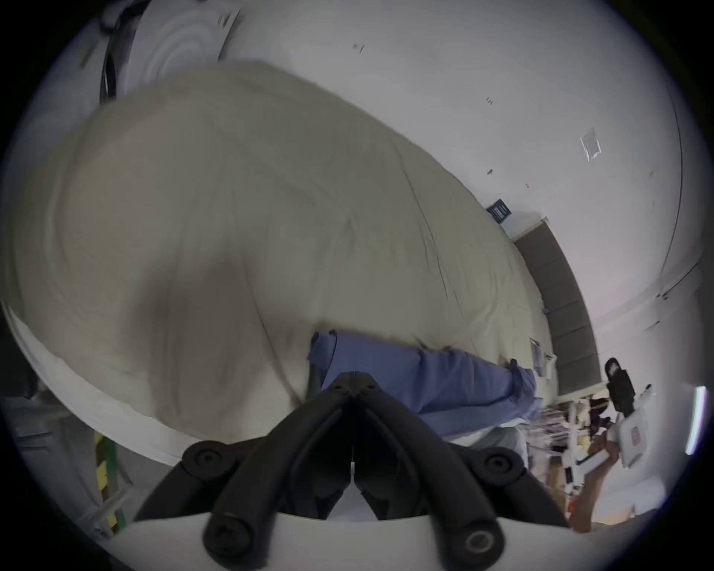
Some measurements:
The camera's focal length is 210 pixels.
- What's the z-distance of point (281, 456) from the camera?
- 4.6 cm
- Of point (417, 215) and point (293, 160), which has the smaller depth?
- point (293, 160)
- Give me the range from the camera to point (261, 287).
- 17.7 cm
- Find the real distance, not the image one, between point (281, 456) and point (261, 287).
- 15.4 cm
- Next: point (456, 129) or point (200, 218), which is closer to the camera?
- point (200, 218)
